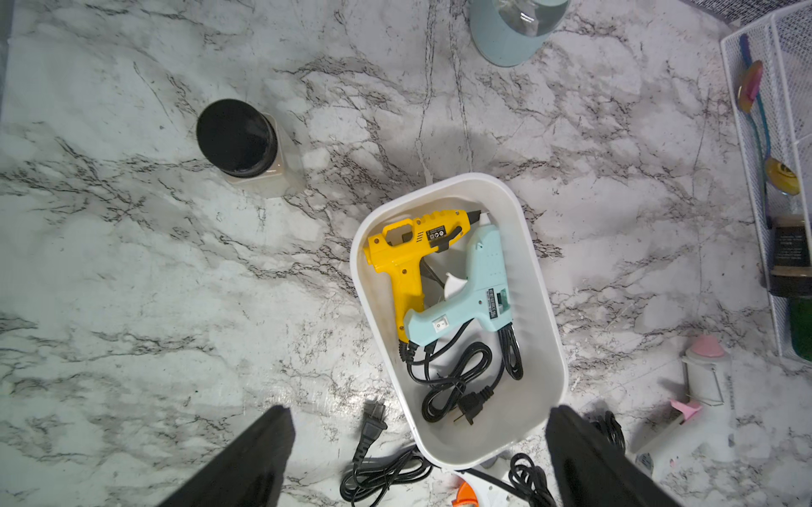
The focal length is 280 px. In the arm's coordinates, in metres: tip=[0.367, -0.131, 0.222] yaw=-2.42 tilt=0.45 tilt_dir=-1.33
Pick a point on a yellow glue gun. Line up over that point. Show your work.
Yellow glue gun: pixel (438, 229)
Spot straight below the gripper: (373, 301)
Gap right in the picture ≈ 0.057 m
Gap up in the picture ≈ 0.063 m
Picture right, in the arm's axes = (cos(yaw), sin(yaw)) = (cos(-2.42), sin(-2.42)) = (-0.751, -0.661)
Picture up, in the arm's axes = (-sin(yaw), cos(yaw)) = (0.661, -0.751)
Move = gap right × picture right + gap up × picture up = 0.057 × (-0.751, -0.661) + 0.063 × (0.661, -0.751) = (-0.001, -0.085) m
Target = tip + move = (0.367, -0.131) + (-0.001, -0.085) = (0.366, -0.216) m
Length of the move = √((-0.001)² + (-0.085)²) = 0.085 m
Lined up already (within 0.02 m)? 0.085 ≥ 0.02, so no
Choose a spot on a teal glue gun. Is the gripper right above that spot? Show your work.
Teal glue gun: pixel (478, 300)
Spot straight below the gripper: (373, 301)
Gap right in the picture ≈ 0.098 m
Gap up in the picture ≈ 0.001 m
Picture right, in the arm's axes = (cos(yaw), sin(yaw)) = (cos(-2.42), sin(-2.42)) = (-0.751, -0.661)
Picture up, in the arm's axes = (-sin(yaw), cos(yaw)) = (0.661, -0.751)
Move = gap right × picture right + gap up × picture up = 0.098 × (-0.751, -0.661) + 0.001 × (0.661, -0.751) = (-0.073, -0.066) m
Target = tip + move = (0.367, -0.131) + (-0.073, -0.066) = (0.294, -0.197) m
Length of the move = √((-0.073)² + (-0.066)²) = 0.098 m
Lined up (within 0.02 m)? 0.098 ≥ 0.02, so no
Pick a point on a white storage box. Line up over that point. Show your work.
White storage box: pixel (458, 446)
Spot straight below the gripper: (373, 301)
Gap right in the picture ≈ 0.078 m
Gap up in the picture ≈ -0.132 m
Picture right, in the arm's axes = (cos(yaw), sin(yaw)) = (cos(-2.42), sin(-2.42)) = (-0.751, -0.661)
Picture up, in the arm's axes = (-sin(yaw), cos(yaw)) = (0.661, -0.751)
Move = gap right × picture right + gap up × picture up = 0.078 × (-0.751, -0.661) + (-0.132) × (0.661, -0.751) = (-0.146, 0.048) m
Target = tip + move = (0.367, -0.131) + (-0.146, 0.048) = (0.221, -0.083) m
Length of the move = √((-0.146)² + 0.048²) = 0.154 m
Lined up already (within 0.02 m)? 0.154 ≥ 0.02, so no
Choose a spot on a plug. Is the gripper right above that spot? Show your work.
Plug: pixel (469, 404)
Spot straight below the gripper: (373, 301)
Gap right in the picture ≈ 0.101 m
Gap up in the picture ≈ -0.110 m
Picture right, in the arm's axes = (cos(yaw), sin(yaw)) = (cos(-2.42), sin(-2.42)) = (-0.751, -0.661)
Picture up, in the arm's axes = (-sin(yaw), cos(yaw)) = (0.661, -0.751)
Move = gap right × picture right + gap up × picture up = 0.101 × (-0.751, -0.661) + (-0.110) × (0.661, -0.751) = (-0.149, 0.016) m
Target = tip + move = (0.367, -0.131) + (-0.149, 0.016) = (0.218, -0.115) m
Length of the move = √((-0.149)² + 0.016²) = 0.150 m
Lined up (within 0.02 m)? 0.150 ≥ 0.02, so no
